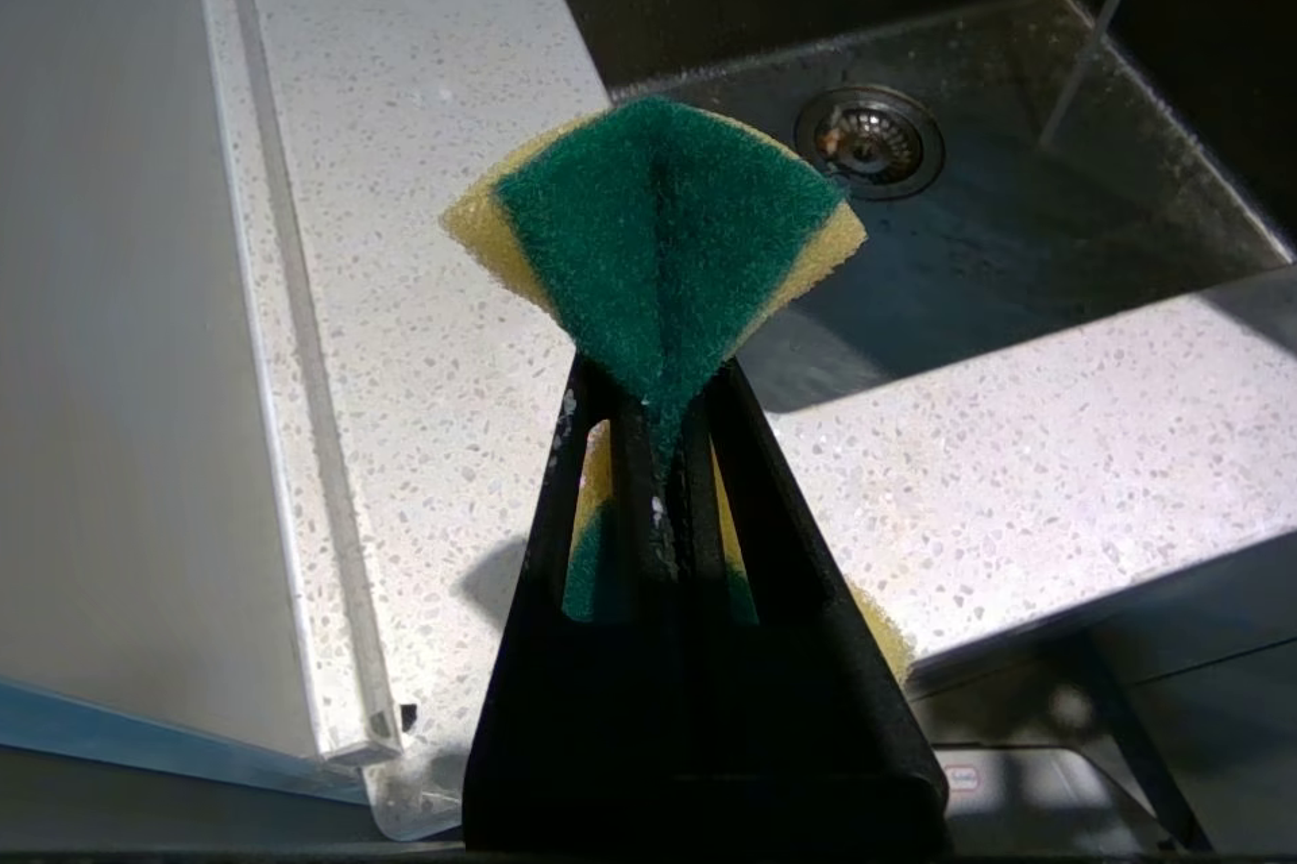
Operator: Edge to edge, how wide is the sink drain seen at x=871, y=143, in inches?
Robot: 4.7 in.
